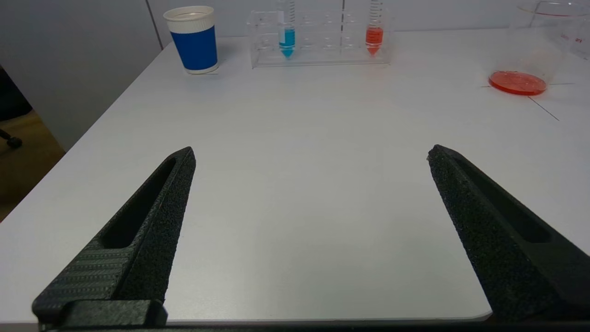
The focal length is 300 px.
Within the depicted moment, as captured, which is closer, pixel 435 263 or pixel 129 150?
pixel 435 263

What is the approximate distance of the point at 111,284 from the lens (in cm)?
6.4

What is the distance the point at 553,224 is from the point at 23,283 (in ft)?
1.487

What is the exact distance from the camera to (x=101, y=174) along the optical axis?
333mm

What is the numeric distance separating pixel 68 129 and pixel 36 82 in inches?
6.49

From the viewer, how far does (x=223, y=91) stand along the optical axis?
466mm

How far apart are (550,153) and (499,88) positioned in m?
0.151

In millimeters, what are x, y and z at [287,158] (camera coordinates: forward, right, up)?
(339, -5, 6)

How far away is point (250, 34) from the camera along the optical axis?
55.4cm

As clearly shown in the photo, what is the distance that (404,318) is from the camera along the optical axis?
0.679ft

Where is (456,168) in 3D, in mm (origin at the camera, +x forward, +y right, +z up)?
(102, 56, -2)

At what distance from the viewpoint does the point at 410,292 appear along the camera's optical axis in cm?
22.0

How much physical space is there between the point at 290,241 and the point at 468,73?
0.426 m

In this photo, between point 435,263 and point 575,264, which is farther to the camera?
point 435,263

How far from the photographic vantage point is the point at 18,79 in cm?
80.5

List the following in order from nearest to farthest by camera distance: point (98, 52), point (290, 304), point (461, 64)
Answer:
point (290, 304) < point (461, 64) < point (98, 52)

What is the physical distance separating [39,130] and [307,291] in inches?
88.11

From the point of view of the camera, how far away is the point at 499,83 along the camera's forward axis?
0.439 meters

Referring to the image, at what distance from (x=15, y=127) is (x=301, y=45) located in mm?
2159

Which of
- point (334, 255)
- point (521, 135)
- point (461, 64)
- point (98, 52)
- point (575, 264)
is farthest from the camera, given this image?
point (98, 52)

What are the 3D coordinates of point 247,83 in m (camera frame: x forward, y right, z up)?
(0.483, -0.072, 0.130)

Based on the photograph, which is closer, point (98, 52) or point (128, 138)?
point (128, 138)

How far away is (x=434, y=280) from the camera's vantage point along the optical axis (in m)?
0.226
